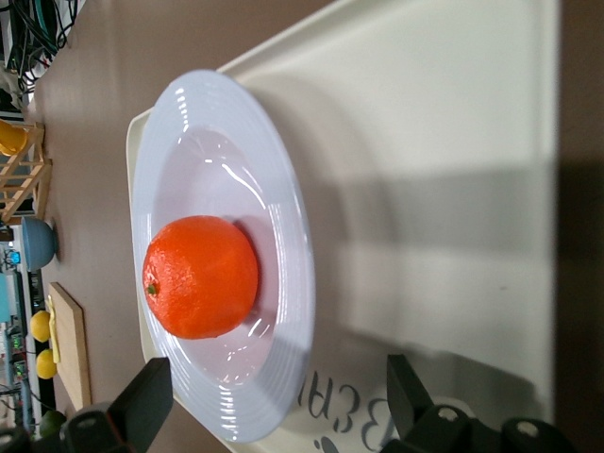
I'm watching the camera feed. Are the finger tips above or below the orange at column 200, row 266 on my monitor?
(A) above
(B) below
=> (B) below
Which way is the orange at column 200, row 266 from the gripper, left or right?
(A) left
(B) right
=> (A) left
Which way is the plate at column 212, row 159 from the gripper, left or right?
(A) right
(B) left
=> (B) left
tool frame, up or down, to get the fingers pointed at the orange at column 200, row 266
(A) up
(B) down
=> (A) up
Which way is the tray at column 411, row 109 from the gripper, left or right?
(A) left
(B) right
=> (B) right
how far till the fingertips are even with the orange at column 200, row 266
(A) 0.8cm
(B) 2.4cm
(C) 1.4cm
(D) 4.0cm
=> (D) 4.0cm
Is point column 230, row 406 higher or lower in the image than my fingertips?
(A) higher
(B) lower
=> (B) lower
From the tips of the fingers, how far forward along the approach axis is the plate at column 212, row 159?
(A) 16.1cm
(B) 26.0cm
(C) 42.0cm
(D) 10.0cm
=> (D) 10.0cm
